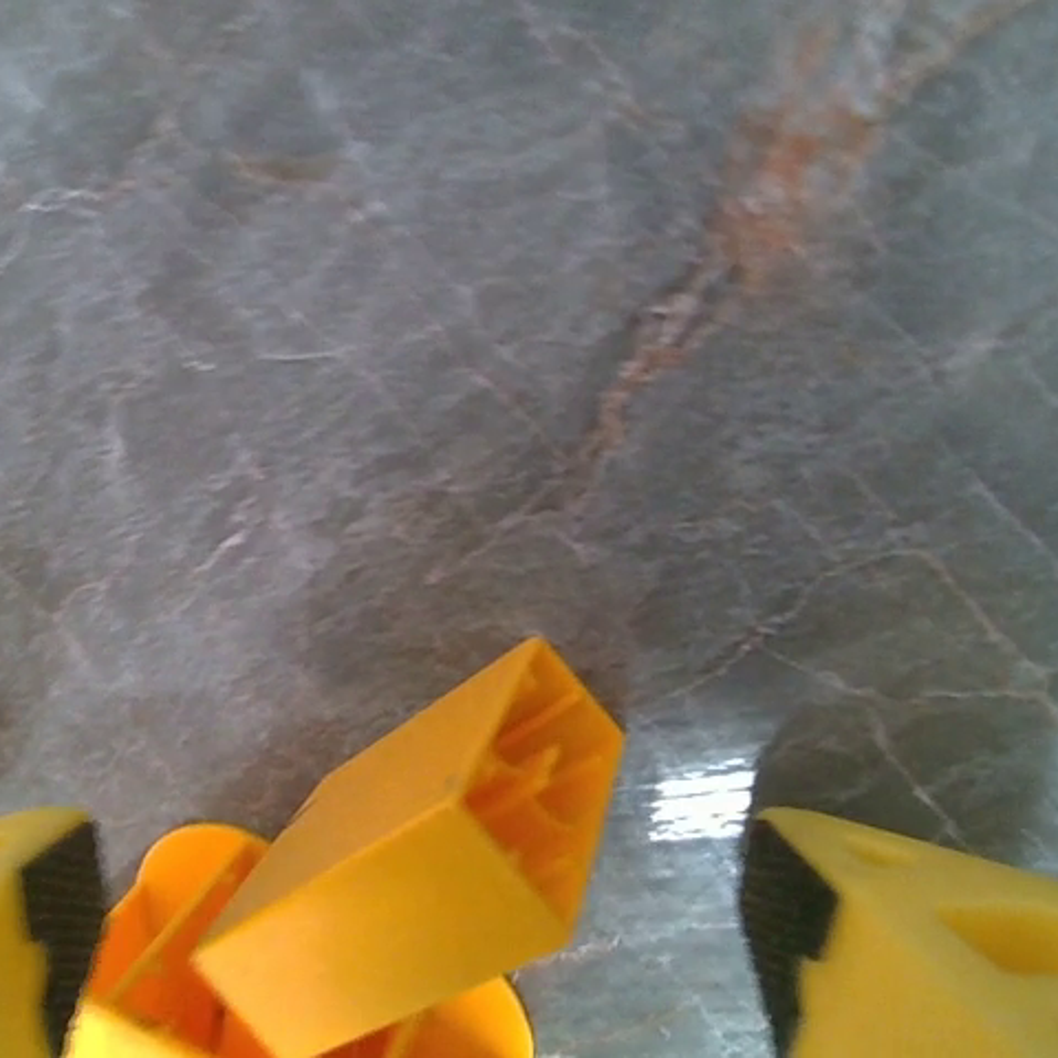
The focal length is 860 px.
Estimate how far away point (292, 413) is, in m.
0.098
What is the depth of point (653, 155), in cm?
7.7
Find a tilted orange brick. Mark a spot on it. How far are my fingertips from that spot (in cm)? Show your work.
Where the fingertips would meet: pixel (422, 845), depth ≈ 9.3 cm
Tilted orange brick: pixel (430, 880), depth ≈ 7.2 cm
Forward = object depth - fingertip depth = 7.2 - 9.3 = -2.1 cm
Right of the fingertips ≈ 0.1 cm
Down from the fingertips ≈ -0.5 cm
Total distance = √(forward² + right² + down²) = √((-2.1)² + 0.1² + (-0.5)²) = 2.2 cm
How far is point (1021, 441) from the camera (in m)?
0.073
